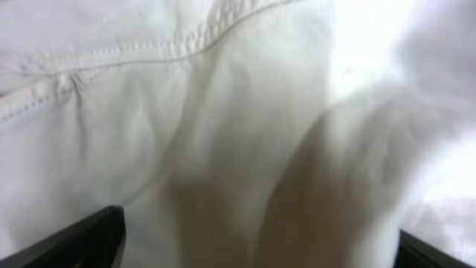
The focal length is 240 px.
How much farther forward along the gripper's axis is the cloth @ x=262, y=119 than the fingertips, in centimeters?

Around 2.7 cm forward.

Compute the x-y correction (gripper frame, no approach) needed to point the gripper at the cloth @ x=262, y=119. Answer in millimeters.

Move the gripper 11 mm to the right and 32 mm up.

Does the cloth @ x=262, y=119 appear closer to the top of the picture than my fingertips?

Yes.

